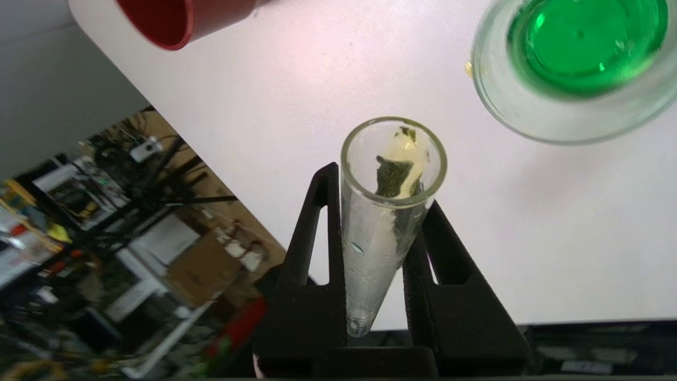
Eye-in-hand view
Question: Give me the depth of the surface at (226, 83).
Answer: 14.7 in, roughly.

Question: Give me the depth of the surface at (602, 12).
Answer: 6.9 in, roughly.

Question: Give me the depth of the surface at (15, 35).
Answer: 16.8 in, roughly.

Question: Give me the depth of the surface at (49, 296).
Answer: 84.6 in, roughly.

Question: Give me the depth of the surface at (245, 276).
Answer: 104.9 in, roughly.

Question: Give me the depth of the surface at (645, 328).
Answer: 10.3 in, roughly.

